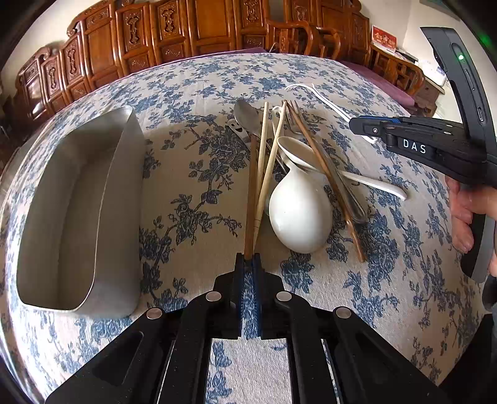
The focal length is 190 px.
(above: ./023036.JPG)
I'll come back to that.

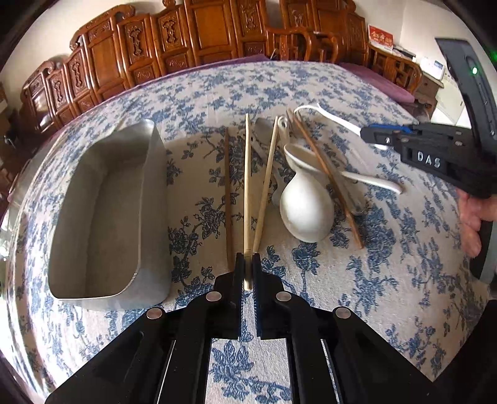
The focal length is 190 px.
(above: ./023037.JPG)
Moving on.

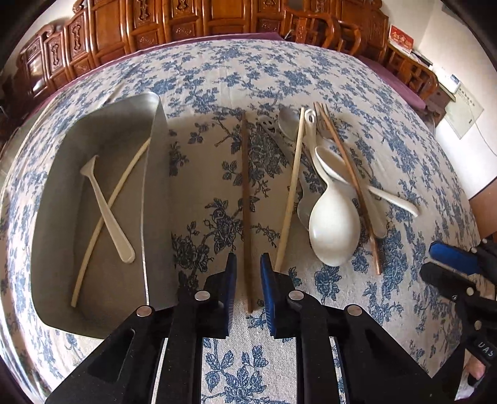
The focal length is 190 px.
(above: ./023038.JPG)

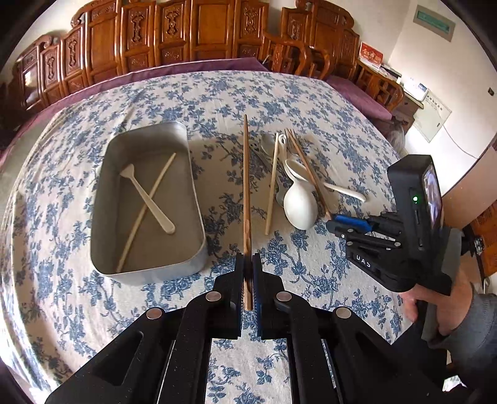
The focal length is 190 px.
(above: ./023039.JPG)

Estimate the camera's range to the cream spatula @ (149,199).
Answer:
about 0.221 meters
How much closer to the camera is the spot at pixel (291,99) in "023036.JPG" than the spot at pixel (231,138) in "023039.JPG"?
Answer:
0.059 meters
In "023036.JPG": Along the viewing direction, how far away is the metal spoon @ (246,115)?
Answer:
about 0.191 meters
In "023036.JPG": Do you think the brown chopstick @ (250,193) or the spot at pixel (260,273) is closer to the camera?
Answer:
the spot at pixel (260,273)
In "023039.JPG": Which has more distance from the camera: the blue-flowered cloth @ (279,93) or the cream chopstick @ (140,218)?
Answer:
the blue-flowered cloth
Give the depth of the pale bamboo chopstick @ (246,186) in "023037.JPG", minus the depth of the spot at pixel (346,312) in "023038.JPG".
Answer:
0.099 meters
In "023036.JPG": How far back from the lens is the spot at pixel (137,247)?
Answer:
about 0.129 meters
